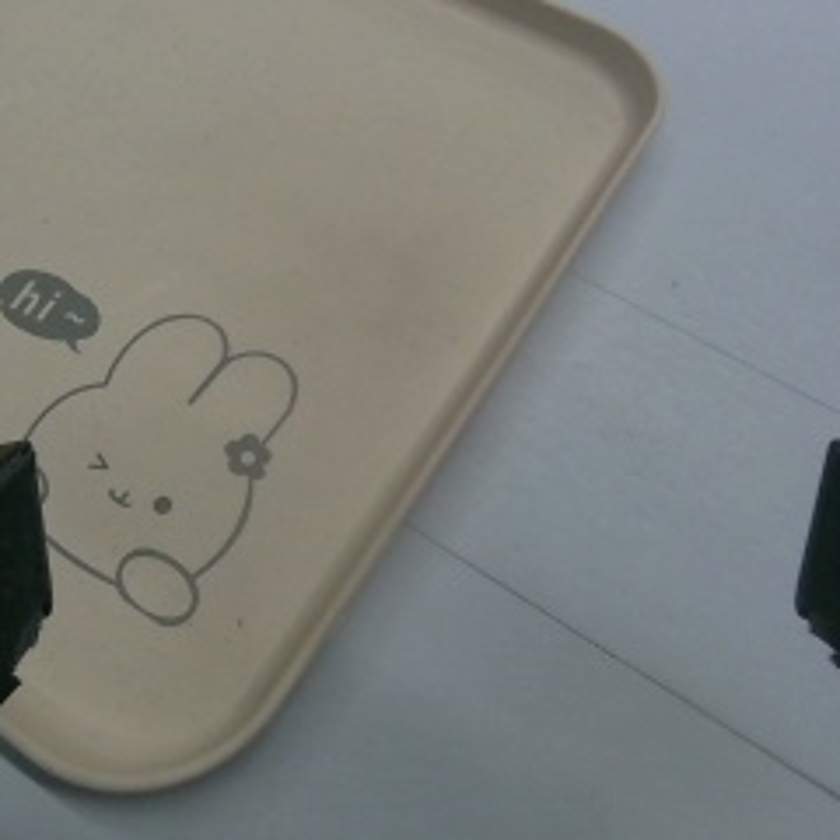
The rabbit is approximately 59 mm in width.
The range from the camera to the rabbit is 190 mm.
